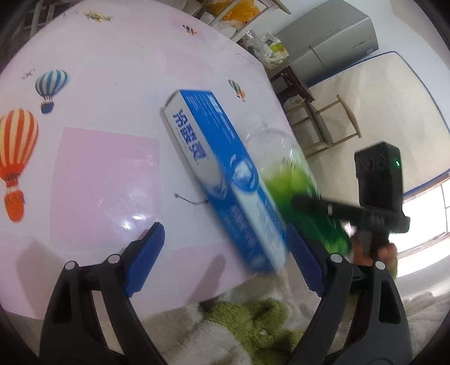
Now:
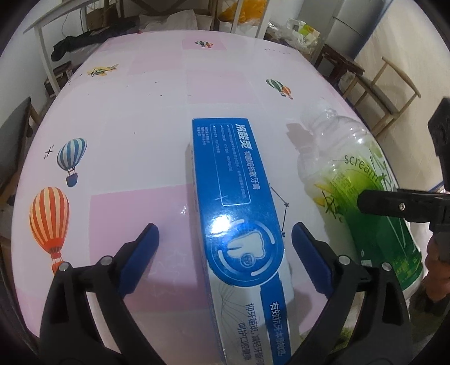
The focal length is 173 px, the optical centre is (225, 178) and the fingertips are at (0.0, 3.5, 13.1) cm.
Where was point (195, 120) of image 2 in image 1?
[182, 90]
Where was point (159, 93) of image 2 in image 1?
[141, 55]
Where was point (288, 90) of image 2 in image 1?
[243, 94]
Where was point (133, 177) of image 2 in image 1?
[108, 120]
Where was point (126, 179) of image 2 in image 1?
[101, 120]
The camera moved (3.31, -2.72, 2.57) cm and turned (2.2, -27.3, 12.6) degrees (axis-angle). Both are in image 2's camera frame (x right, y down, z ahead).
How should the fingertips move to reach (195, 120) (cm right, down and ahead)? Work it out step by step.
Same point in image 1: (182, 90)
Lens distortion: too large to triangulate
Estimated depth ~ 12.5 cm
Right of the camera ~ -2.3 cm
Down from the camera ~ -4.4 cm
Offset = (right, down, depth) - fingertips = (-2.3, -4.4, 12.5) - (0.0, 3.5, 13.1) = (-2.3, -7.9, -0.6) cm
If I closed now, would that point be between the fingertips? no
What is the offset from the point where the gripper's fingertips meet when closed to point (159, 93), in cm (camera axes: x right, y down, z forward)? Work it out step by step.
Same point in image 1: (141, 55)
Lens distortion: too large to triangulate
Estimated depth ~ 18.6 cm
Right of the camera ~ -8.3 cm
Down from the camera ~ -10.8 cm
Offset = (right, down, depth) - fingertips = (-8.3, -10.8, 18.6) - (0.0, 3.5, 13.1) = (-8.3, -14.3, 5.5) cm
If I closed now, would that point be between the fingertips? no
